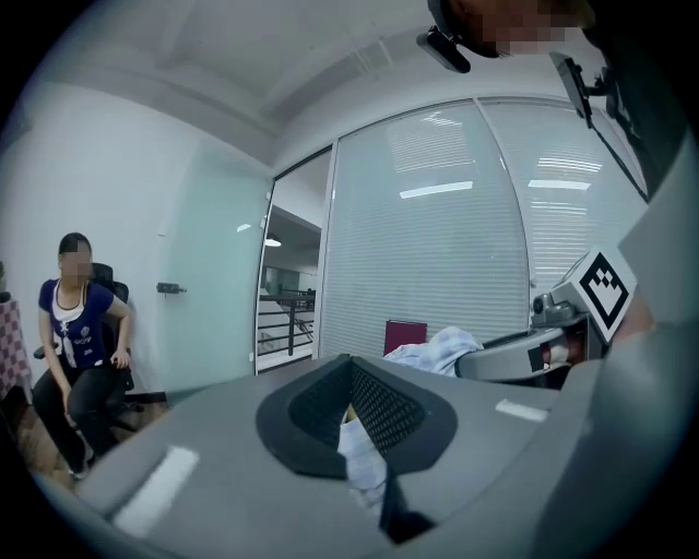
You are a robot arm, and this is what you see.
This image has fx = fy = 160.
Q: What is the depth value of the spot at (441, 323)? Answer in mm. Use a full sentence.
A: The z-distance from the camera to the spot at (441, 323) is 701 millimetres.
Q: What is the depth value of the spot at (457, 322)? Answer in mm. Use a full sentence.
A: The z-distance from the camera to the spot at (457, 322) is 664 millimetres.
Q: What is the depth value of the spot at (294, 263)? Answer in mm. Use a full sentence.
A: The z-distance from the camera to the spot at (294, 263) is 2755 millimetres.
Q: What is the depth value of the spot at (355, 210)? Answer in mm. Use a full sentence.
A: The z-distance from the camera to the spot at (355, 210) is 1025 millimetres.
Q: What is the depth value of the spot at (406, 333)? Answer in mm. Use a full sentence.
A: The z-distance from the camera to the spot at (406, 333) is 681 millimetres.
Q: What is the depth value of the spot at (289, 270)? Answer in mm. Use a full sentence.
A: The z-distance from the camera to the spot at (289, 270) is 2660 millimetres.
